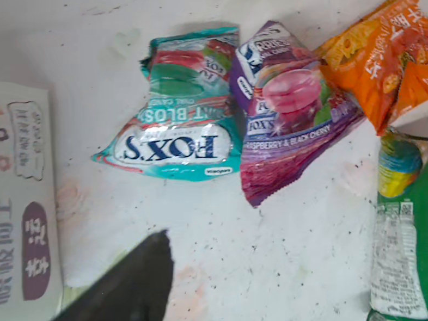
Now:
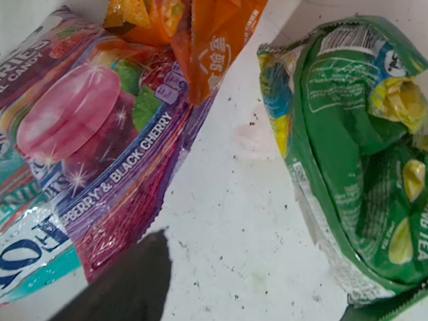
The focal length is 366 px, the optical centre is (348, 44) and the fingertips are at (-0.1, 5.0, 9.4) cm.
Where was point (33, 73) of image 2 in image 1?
[283, 56]
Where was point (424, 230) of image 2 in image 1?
out of view
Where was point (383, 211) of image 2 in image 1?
out of view
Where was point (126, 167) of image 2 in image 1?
[298, 140]
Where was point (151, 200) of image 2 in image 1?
[294, 168]
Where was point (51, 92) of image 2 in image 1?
[290, 73]
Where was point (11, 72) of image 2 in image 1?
[273, 48]
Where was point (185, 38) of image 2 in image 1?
[391, 99]
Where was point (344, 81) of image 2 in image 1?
out of view
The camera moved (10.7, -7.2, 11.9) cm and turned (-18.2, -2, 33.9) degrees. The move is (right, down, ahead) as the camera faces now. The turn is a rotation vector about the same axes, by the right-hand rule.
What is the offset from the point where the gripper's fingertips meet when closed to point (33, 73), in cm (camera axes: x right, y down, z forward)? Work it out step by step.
In image 1: (283, 56)
Lens distortion: small
Corrected for the turn = (283, 56) rotated by (18.2, 2, -33.9) degrees = (278, -24)
Parallax in x = 278 - 33 = 245 px
Pixels from centre = 278 - 348 = -70 px
Depth = (focal length · move right - pixels from centre · move ahead) / parallax = (366 · 10.7 - (-70) · 11.9) / 245 = (3916.2 - (-833)) / 245 = 4749.2 / 245 = 19.4 cm
Right of the camera = (x - centre x) · depth / focal length = (33 - 348) · 19.4 / 366 = -16.7 cm
Down from the camera = (y - centre y) · depth / focal length = (73 - 44) · 19.4 / 366 = 1.5 cm
Offset = (right, down, depth) - fingertips = (-16.7, 1.5, 19.4) - (-0.1, 5.0, 9.4) = (-16.6, -3.5, 10.0) cm
Between the fingers? no
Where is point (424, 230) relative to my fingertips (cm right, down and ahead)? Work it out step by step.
In image 1: out of view, so can't triangulate
Estimated depth ≈ 14.7 cm
Right of the camera ≈ 3.1 cm
Down from the camera ≈ 7.0 cm
Offset = (right, down, depth) - fingertips = (3.1, 7.0, 14.7) - (-0.1, 5.0, 9.4) = (3.2, 2.0, 5.3) cm
Between the fingers? no
